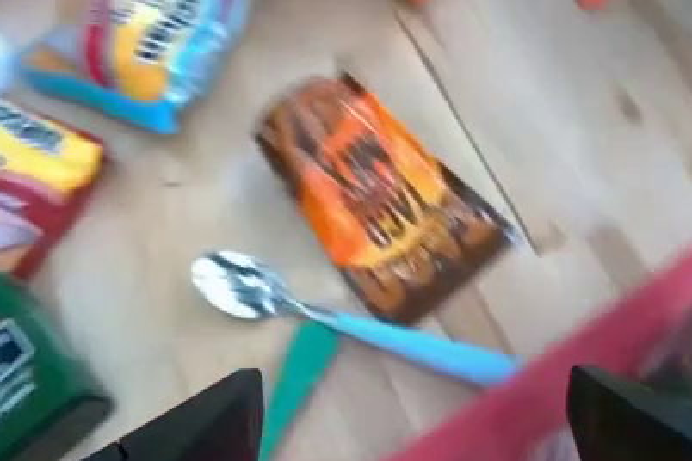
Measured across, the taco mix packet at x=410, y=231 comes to 7 cm.
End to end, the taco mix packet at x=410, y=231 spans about 12 cm.
